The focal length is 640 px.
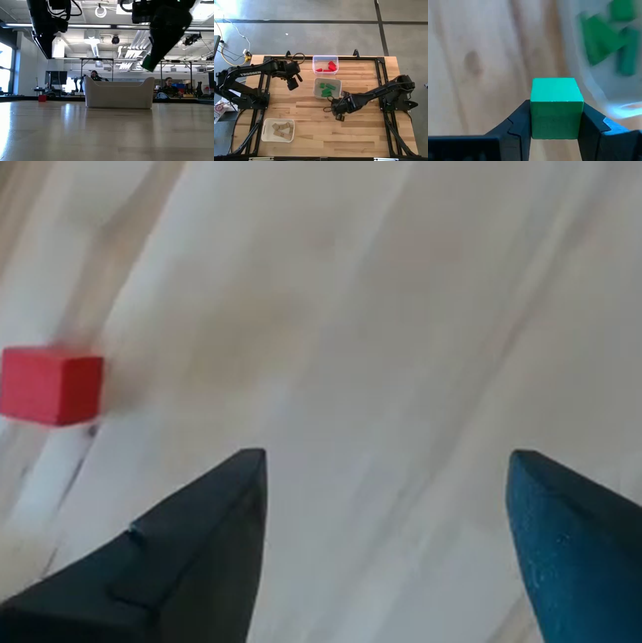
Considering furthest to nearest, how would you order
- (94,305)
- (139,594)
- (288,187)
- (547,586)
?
(94,305)
(288,187)
(547,586)
(139,594)

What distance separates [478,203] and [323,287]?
70 mm

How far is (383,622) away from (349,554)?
0.03m

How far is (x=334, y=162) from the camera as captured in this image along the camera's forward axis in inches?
10.10

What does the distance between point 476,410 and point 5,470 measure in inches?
8.69

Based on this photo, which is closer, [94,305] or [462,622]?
[462,622]

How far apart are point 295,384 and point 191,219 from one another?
84mm

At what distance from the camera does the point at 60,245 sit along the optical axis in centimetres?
29.0

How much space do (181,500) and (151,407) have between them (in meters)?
0.21

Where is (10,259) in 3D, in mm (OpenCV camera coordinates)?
(-143, -66, 297)

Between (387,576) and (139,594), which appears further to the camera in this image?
(387,576)

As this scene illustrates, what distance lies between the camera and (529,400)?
9.83 inches

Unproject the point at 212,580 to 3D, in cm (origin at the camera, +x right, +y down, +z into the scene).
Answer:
(-1.2, 2.0, 7.2)

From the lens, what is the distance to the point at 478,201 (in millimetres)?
246

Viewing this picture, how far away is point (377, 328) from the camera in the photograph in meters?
0.26

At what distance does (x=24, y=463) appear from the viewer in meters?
0.31

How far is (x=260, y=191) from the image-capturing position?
265 mm

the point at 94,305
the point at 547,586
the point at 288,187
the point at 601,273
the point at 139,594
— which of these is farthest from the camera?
the point at 94,305

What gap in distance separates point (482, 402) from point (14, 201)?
228 millimetres

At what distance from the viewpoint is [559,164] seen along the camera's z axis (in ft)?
0.78

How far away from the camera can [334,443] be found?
27.0 centimetres

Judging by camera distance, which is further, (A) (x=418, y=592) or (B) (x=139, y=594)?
(A) (x=418, y=592)

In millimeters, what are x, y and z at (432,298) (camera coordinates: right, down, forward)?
(45, -41, 254)
